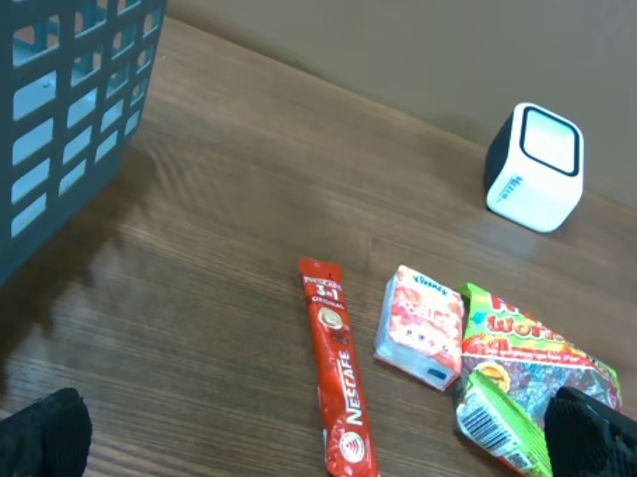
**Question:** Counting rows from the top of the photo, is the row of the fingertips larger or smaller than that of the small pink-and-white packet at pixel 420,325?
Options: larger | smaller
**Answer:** larger

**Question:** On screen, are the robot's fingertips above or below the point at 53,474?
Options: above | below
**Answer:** above

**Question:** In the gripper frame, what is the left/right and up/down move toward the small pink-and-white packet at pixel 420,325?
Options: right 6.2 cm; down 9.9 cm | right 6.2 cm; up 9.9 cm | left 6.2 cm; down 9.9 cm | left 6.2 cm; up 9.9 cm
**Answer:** right 6.2 cm; down 9.9 cm

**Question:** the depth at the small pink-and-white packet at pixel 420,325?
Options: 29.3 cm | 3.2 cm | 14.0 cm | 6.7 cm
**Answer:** 29.3 cm

